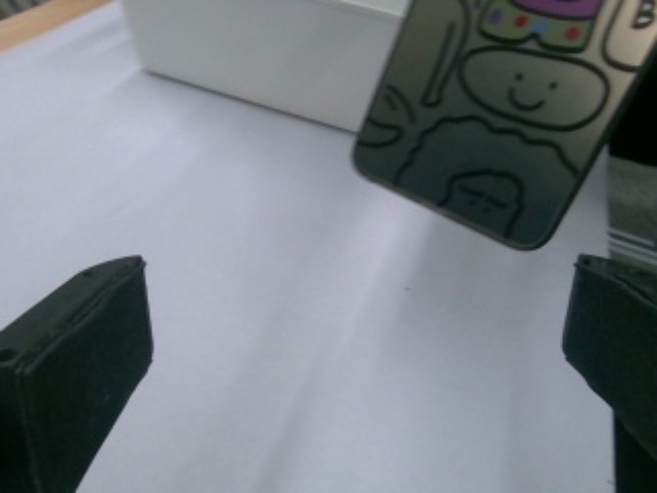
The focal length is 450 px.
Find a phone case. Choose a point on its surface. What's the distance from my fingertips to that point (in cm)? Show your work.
Where the fingertips would meet: at (348, 276), depth: about 11.4 cm
Phone case: at (510, 77), depth: about 14.0 cm
Ahead = object depth - fingertip depth = 14.0 - 11.4 = 2.6 cm
Right of the fingertips: about 5.4 cm
Down from the fingertips: about -6.1 cm
Total distance = sqrt(ahead^2 + right^2 + down^2) = sqrt(2.6^2 + 5.4^2 + (-6.1)^2) = 8.6 cm
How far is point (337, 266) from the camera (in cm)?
25.2
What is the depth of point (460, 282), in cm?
25.1
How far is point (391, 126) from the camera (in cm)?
16.2
